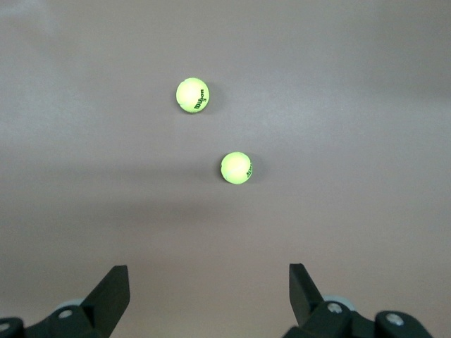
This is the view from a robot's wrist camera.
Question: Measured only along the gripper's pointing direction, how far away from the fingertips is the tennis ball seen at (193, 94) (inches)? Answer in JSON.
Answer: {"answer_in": 15.6}

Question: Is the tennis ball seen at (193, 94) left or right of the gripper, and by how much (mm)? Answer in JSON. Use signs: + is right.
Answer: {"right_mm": -52}

